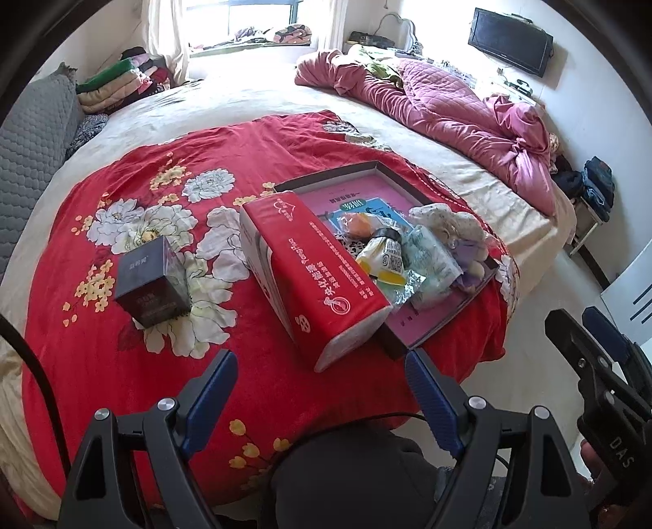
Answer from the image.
<question>I wonder if the shallow pink-lined tray at column 401, row 185 is further away from the camera than pixel column 210, row 469. If something is missing from the image, reply skip.</question>
<answer>Yep</answer>
<question>Where in the image can you see the crumpled pink quilt? If something is missing from the image, reply skip.</question>
<answer>column 448, row 106</answer>
<question>I want to know how far pixel column 191, row 274 is from the camera. I need it in cm. Round it.</question>
<answer>30</answer>
<question>Looking at this photo, what's the depth of pixel column 261, row 385, in cm? Round it.</question>
<answer>23</answer>
<question>Locate the dark cube box with one point. If something is missing from the image, reply skip.</question>
<answer>column 153, row 281</answer>
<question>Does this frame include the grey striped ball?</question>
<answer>Nope</answer>
